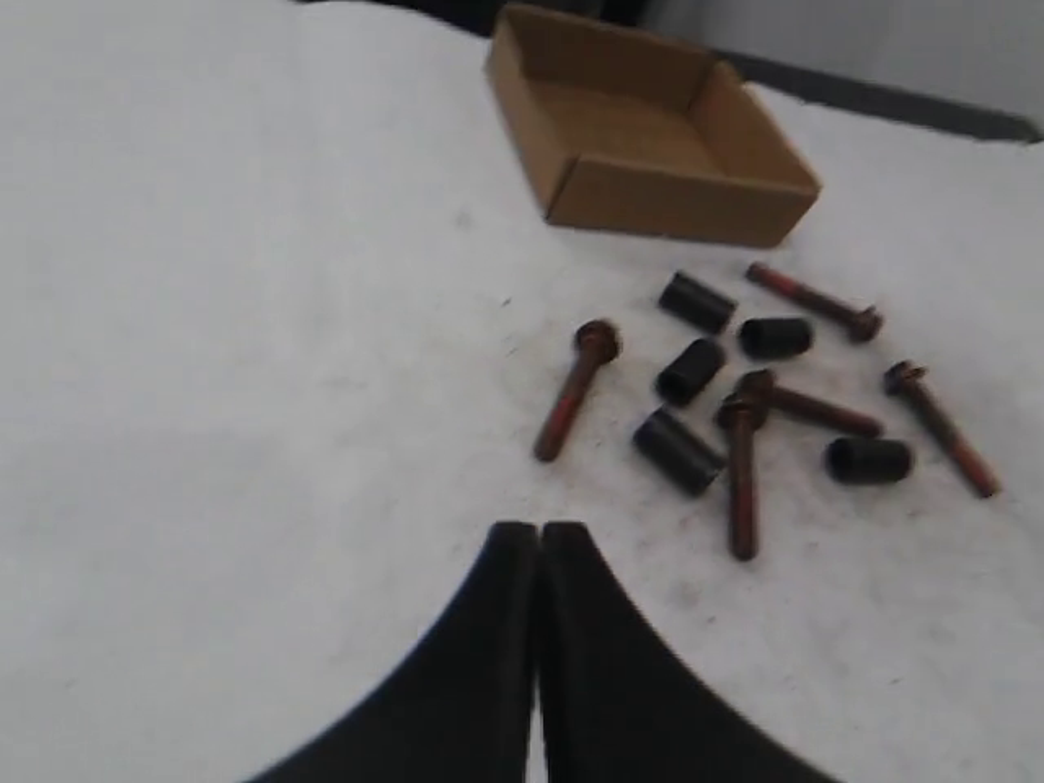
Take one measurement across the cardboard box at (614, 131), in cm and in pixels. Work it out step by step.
Real span ~ 18.1 cm
Opposite edges: (501, 105), (815, 178)
Apparent span = sqrt((815 - 501)**2 + (178 - 105)**2) = 322 px
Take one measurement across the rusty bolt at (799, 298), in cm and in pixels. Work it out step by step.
Real span ~ 7.0 cm
Opposite edges: (747, 278), (877, 330)
Apparent span = sqrt((877 - 747)**2 + (330 - 278)**2) = 140 px
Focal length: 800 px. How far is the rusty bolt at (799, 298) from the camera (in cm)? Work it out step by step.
Depth = focal length * real span / apparent span = 800 * 7.0 / 140 = 40.0 cm
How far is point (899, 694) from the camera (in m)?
0.279
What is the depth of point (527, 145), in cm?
42.2
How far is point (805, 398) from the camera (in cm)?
35.6
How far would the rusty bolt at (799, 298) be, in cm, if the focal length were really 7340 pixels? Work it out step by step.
Depth = focal length * real span / apparent span = 7340 * 7.0 / 140 = 367.0 cm
